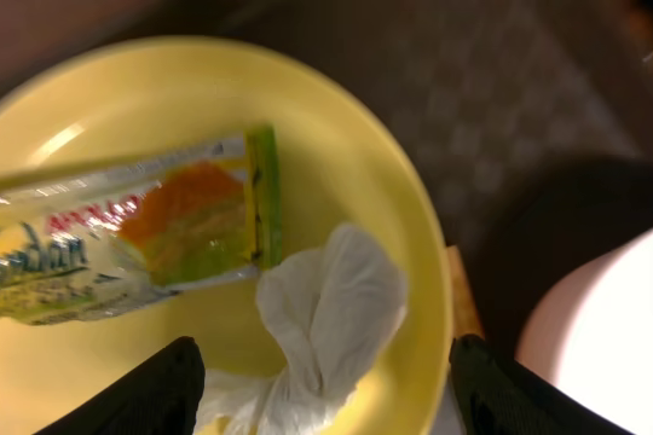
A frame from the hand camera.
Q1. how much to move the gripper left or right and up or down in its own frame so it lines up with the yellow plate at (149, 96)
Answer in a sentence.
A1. The in-plane displacement from the gripper axis to the yellow plate at (149, 96) amounts to 0.067 m to the left and 0.048 m up.

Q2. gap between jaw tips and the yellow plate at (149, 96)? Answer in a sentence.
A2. The yellow plate at (149, 96) is located 0.119 m from the end effector's fingertips.

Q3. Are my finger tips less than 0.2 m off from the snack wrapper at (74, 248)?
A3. Yes

